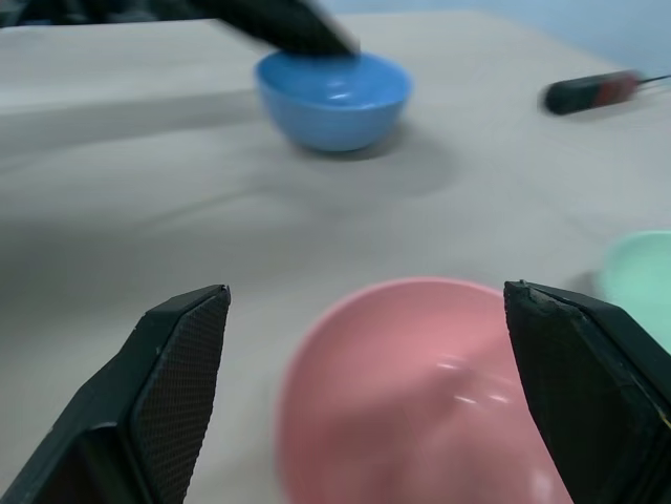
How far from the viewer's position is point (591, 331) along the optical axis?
0.069 metres

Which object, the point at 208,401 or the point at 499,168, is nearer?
the point at 208,401

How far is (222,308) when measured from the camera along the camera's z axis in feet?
0.321

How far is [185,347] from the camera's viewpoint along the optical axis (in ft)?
0.239

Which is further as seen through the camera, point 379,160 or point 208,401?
point 379,160

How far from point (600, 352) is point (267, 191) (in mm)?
265

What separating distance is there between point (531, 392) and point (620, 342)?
2.7 cm

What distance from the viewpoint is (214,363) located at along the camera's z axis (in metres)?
0.090

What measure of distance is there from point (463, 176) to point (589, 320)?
0.297 metres

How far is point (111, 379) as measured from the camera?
6.2 centimetres

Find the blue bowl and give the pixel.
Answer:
(332,97)

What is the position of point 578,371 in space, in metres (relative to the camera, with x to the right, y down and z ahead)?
(0.043, 0.020, 0.070)

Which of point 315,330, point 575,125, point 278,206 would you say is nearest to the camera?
point 315,330

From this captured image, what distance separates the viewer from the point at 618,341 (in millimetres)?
65

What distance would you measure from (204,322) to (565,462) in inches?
2.87

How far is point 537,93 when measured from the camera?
19.81 inches

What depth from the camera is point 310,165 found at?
0.336 metres

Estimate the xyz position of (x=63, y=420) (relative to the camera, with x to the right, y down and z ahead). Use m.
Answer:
(-0.038, 0.024, 0.058)
